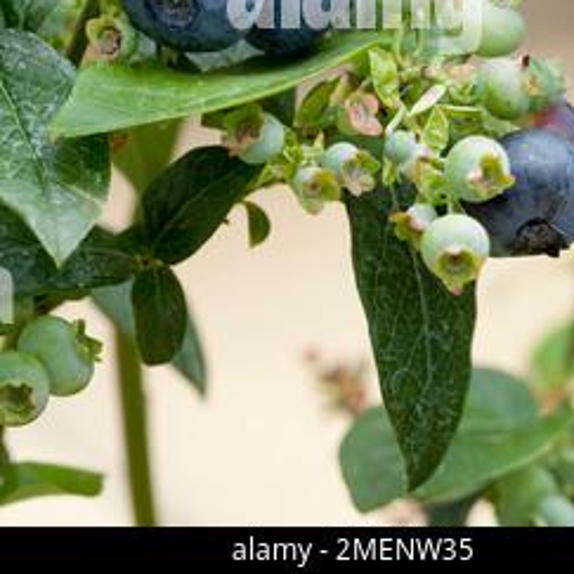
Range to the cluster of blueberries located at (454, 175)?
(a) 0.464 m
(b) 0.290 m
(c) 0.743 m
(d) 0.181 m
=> b
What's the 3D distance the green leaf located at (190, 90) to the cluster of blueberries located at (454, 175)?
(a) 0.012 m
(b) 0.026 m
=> b
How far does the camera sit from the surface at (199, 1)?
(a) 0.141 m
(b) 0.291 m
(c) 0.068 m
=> b
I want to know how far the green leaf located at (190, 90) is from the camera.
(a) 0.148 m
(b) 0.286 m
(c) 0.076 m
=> b
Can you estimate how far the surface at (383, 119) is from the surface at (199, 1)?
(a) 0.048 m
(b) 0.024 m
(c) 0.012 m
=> b
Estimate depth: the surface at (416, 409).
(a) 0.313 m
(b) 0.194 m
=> a
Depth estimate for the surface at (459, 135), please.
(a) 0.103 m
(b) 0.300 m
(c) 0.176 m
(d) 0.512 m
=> b
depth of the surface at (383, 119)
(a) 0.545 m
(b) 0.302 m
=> b
